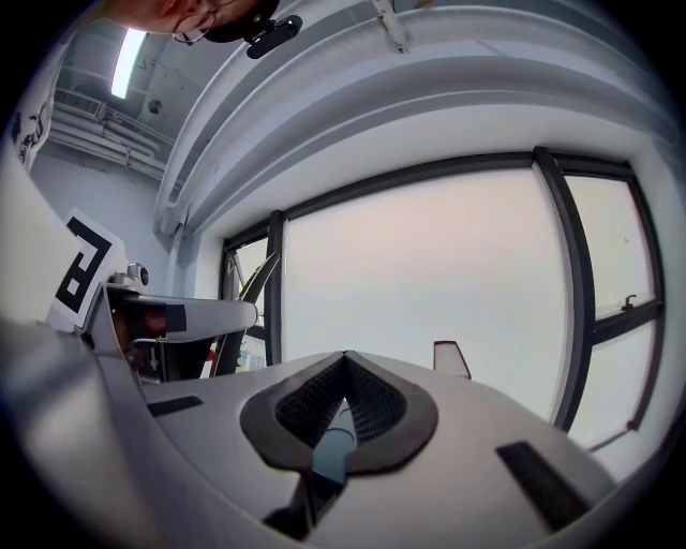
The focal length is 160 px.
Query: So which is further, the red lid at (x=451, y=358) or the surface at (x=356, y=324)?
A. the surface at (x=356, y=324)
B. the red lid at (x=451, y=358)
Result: A.
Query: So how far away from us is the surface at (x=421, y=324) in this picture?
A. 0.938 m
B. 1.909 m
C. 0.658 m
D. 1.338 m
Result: C.
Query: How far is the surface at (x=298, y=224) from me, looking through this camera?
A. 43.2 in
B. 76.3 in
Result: A.
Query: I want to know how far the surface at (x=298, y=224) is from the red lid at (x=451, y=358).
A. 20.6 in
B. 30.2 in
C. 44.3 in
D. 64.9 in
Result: C.
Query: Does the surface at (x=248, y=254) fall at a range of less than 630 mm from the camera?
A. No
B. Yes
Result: A.
